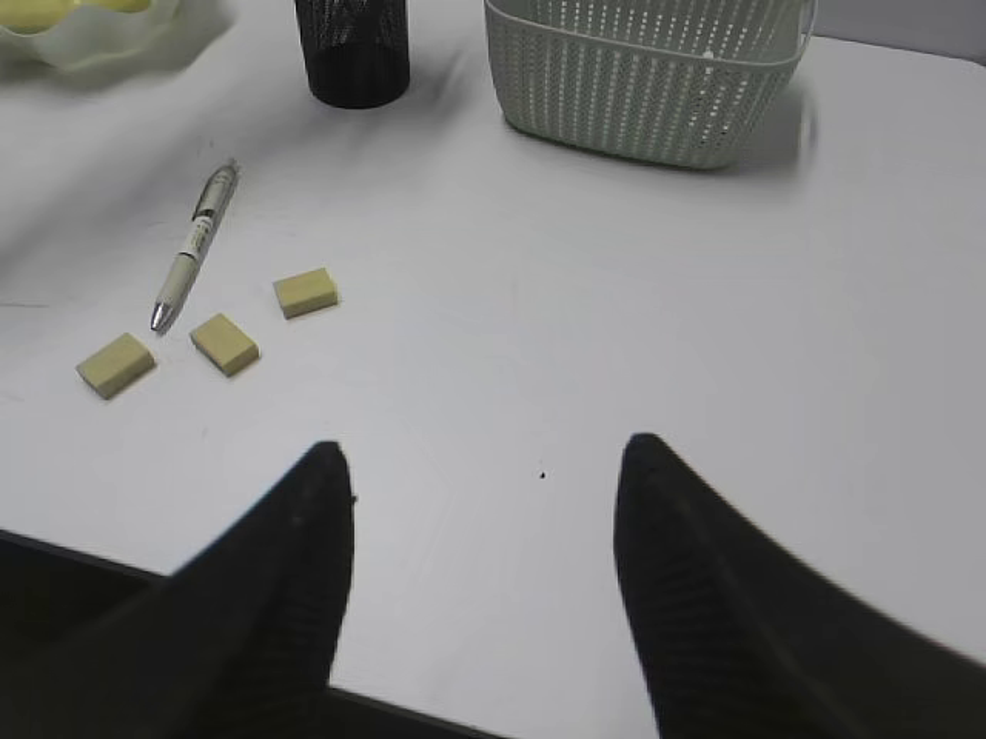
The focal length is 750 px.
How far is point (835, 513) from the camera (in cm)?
35.5
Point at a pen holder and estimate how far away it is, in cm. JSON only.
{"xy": [353, 54], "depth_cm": 51.3}
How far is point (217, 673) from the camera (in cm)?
6.3
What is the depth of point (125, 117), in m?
0.52
